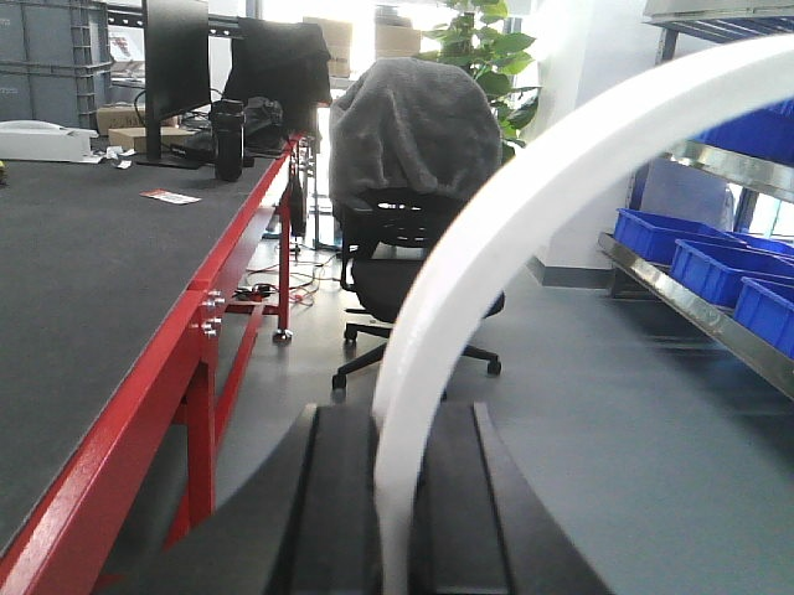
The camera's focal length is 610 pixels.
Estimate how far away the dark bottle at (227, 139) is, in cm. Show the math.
Physical size ~ 20.5 cm
Endpoints: (227, 99), (227, 180)
Apparent size = 180 - 99 = 81 px
Depth = focal length * physical size / apparent size = 610 * 20.5 / 81 = 154.4 cm
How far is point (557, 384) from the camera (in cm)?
224.6
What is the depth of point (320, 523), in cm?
8.1
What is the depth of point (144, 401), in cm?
67.5
